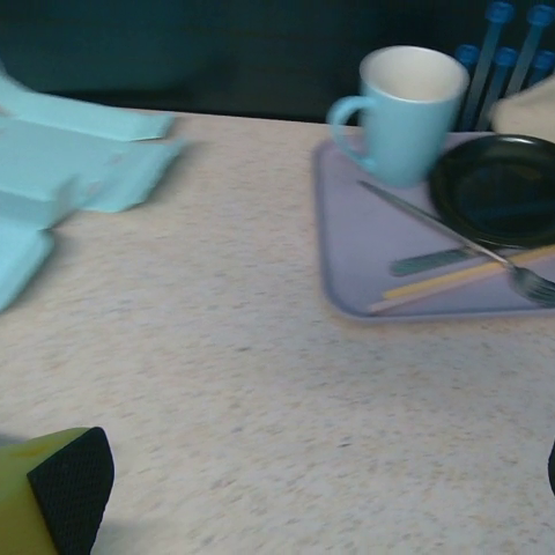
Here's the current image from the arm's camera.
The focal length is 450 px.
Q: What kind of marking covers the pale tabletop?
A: It is covered with small tan and grey speckles.
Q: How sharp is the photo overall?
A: Somewhat soft and blurry
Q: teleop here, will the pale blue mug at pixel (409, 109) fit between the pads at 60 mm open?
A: No
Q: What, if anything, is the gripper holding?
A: Nothing
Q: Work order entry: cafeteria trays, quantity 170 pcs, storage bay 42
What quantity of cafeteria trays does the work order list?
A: The work order lists 170 pcs of cafeteria trays.
